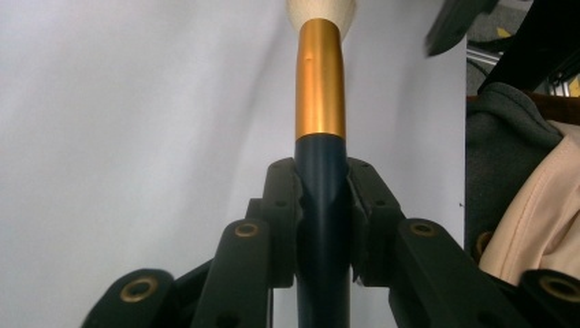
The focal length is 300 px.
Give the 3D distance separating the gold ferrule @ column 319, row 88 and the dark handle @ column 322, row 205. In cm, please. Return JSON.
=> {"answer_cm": 3.5}
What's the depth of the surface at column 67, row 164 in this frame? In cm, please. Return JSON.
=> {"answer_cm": 15.0}
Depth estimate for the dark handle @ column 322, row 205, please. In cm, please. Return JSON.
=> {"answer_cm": 8.1}
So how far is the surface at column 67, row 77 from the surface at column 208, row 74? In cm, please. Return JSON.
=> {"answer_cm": 7.9}
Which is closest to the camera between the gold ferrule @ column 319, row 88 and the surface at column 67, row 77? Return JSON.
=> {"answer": "gold ferrule @ column 319, row 88"}
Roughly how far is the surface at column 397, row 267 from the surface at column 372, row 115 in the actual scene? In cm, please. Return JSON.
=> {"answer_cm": 13.6}
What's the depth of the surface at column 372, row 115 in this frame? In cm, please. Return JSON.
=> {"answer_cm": 18.9}
